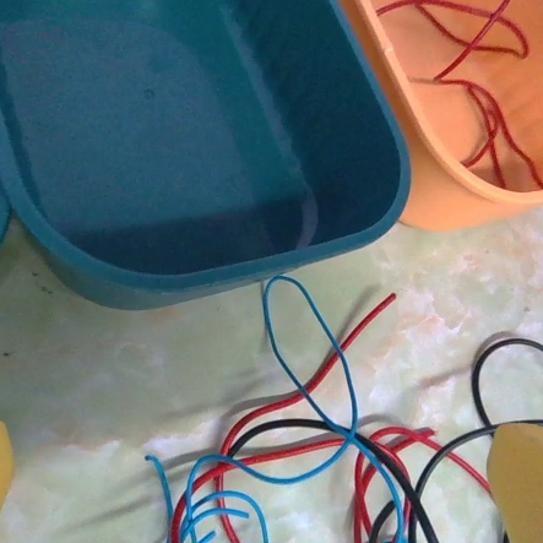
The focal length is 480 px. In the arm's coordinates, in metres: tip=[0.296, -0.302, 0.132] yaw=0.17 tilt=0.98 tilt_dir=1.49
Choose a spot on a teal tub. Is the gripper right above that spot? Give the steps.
Teal tub: at (220, 275)
Spot straight below the gripper: (150, 449)
Gap right in the picture ≈ 0.006 m
Gap up in the picture ≈ 0.051 m
Picture right, in the arm's axes = (cos(yaw), sin(yaw)) = (cos(0.17), sin(0.17)) = (0.986, 0.169)
Picture up, in the arm's axes = (-sin(yaw), cos(yaw)) = (-0.169, 0.986)
Move = gap right · picture right + gap up · picture up = 0.006 · (0.986, 0.169) + 0.051 · (-0.169, 0.986) = (-0.003, 0.051) m
Target = tip + move = (0.296, -0.302) + (-0.003, 0.051) = (0.293, -0.251) m
Distance to move = √((-0.003)² + 0.051²) = 0.051 m
Lined up (within 0.02 m)? 0.051 ≥ 0.02, so no
